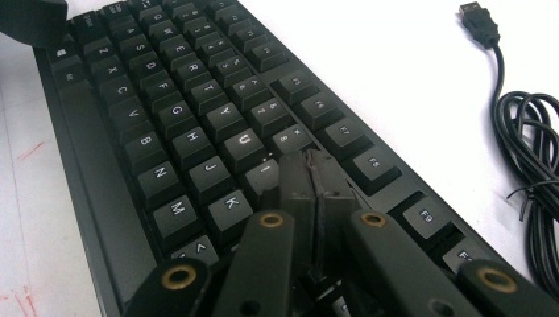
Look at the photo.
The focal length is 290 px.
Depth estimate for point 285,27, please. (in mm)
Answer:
Roughly 205 mm.
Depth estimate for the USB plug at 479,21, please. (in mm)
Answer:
Roughly 201 mm.
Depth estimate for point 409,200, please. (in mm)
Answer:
Roughly 113 mm.
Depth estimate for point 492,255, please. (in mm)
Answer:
Roughly 99 mm.
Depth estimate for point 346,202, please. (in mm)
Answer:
Roughly 74 mm.
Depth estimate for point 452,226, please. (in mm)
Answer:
Roughly 106 mm.
